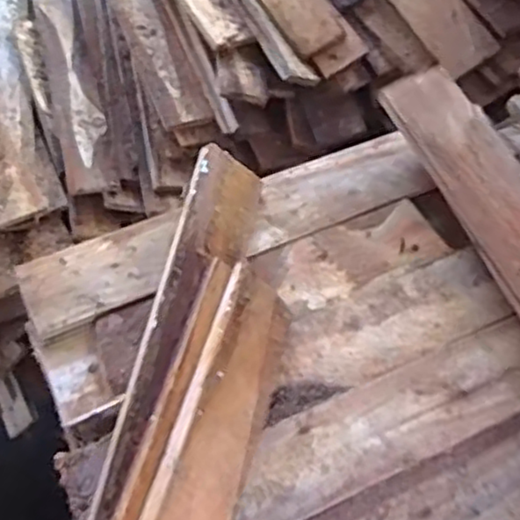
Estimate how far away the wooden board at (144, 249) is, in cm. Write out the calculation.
Edge pixels: (25, 307), (415, 154)
True size ≈ 39.2 cm
Size in pixels = √((415 − 25)² + (307 − 154)²) = 419 px
Focal length ≈ 700 px
Depth = focal length × true size / size in pixels = 700 × 39.2 / 419 = 65.5 cm
